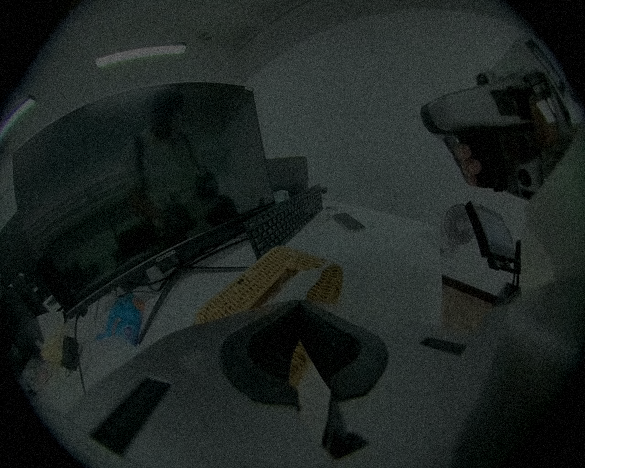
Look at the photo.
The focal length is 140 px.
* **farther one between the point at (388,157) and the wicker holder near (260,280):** The point at (388,157).
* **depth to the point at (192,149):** 21.8 centimeters.
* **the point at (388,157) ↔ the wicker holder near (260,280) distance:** 66.9 centimeters.
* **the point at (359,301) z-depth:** 23.9 centimeters.
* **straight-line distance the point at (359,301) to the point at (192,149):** 45.4 centimeters.
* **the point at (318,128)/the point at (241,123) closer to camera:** The point at (241,123).
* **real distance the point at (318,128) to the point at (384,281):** 79.0 centimeters.
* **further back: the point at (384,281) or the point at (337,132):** The point at (337,132).
